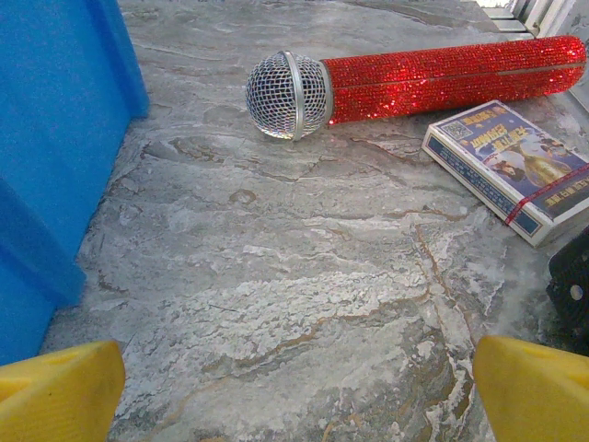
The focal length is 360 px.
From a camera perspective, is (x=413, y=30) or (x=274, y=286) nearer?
(x=274, y=286)

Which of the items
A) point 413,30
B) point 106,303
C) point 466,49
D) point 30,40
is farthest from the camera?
point 413,30

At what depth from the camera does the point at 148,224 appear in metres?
0.192

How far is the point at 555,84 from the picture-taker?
24.5 cm

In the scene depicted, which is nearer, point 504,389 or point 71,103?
point 504,389

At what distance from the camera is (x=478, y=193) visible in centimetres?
20.3

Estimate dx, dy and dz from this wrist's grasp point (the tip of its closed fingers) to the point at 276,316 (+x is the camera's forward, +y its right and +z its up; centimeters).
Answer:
(6.9, -1.0, -0.7)

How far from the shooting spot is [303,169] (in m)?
0.218

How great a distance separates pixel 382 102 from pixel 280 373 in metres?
0.165

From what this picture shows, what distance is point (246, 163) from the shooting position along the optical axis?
0.221m

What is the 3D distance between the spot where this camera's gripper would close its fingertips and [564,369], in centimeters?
5.7

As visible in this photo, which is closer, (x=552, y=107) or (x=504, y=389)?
(x=504, y=389)

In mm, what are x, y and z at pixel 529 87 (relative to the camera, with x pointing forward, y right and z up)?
(243, 160, 92)

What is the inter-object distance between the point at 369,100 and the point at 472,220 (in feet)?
0.301

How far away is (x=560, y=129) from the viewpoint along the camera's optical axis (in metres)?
0.246

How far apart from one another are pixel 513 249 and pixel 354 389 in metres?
0.112

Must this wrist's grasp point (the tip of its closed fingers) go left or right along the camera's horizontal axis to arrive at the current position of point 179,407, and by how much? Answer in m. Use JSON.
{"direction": "left", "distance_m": 0.046}

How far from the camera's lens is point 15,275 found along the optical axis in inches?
5.09

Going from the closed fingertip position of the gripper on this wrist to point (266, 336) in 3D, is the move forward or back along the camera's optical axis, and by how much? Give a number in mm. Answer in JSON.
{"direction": "forward", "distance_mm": 63}

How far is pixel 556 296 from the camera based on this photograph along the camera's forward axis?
0.485ft

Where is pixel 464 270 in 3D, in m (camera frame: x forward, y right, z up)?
(0.177, 0.083, -0.024)

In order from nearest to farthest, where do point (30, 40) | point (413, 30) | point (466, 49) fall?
point (30, 40)
point (466, 49)
point (413, 30)

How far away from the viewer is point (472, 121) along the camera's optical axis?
0.219 metres

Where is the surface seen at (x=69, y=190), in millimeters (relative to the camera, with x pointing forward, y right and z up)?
(166, -106, 15)

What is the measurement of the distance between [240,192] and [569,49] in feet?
0.788

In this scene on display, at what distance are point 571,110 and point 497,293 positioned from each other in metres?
0.180

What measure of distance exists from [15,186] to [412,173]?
19.5 cm
